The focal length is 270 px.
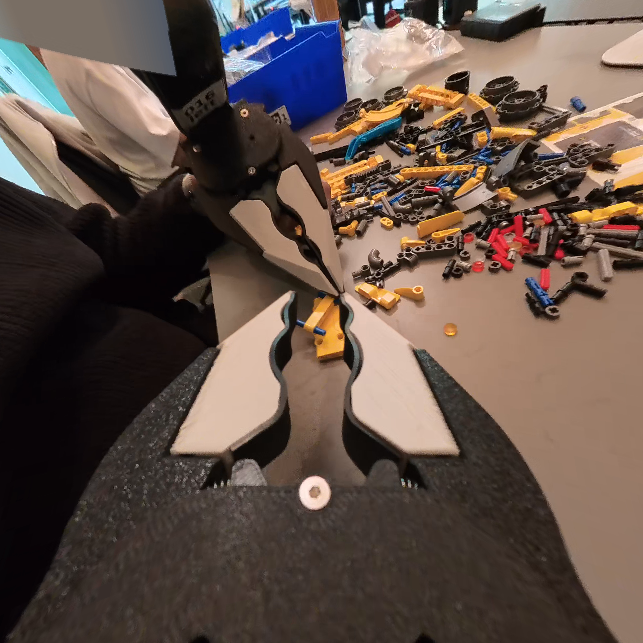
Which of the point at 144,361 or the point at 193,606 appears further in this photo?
the point at 144,361

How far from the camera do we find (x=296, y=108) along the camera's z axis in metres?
0.473

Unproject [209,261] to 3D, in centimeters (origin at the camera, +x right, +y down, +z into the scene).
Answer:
(-14.0, -7.5, 33.7)

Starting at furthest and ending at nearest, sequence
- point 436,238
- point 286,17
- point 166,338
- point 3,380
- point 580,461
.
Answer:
point 286,17, point 166,338, point 436,238, point 3,380, point 580,461

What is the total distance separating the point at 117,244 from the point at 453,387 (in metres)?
0.405

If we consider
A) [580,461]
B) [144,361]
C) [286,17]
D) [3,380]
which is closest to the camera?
[580,461]

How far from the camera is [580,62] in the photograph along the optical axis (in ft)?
1.007

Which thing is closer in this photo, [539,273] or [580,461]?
[580,461]

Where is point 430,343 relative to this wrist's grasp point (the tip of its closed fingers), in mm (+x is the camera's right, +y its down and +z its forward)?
(71, 29, 24)

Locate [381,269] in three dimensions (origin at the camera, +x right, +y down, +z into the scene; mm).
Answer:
(50, -43, 224)

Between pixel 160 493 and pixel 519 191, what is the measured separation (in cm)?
29.3

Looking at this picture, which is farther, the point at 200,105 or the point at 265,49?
the point at 265,49

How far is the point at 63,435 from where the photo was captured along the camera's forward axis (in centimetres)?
18.7

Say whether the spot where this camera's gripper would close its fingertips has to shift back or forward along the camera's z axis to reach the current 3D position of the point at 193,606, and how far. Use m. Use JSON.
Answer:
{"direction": "back", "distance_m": 0.114}

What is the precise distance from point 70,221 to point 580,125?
52.2 cm

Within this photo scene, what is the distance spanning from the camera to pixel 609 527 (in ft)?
0.351

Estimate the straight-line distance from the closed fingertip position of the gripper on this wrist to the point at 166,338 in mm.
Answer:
217

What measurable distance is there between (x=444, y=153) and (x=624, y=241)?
18.5 centimetres

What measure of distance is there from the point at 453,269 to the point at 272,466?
18.5cm

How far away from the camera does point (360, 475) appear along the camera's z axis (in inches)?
5.80

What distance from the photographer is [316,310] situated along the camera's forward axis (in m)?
0.208

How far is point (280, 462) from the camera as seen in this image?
16.6 centimetres

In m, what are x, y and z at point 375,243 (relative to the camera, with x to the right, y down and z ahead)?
(0.050, -0.073, 0.251)

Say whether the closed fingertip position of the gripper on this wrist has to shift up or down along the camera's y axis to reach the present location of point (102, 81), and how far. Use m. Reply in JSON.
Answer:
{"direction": "up", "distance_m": 0.556}

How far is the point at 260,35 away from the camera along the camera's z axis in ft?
5.286

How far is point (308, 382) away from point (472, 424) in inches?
5.21

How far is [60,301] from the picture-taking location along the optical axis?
20.3cm
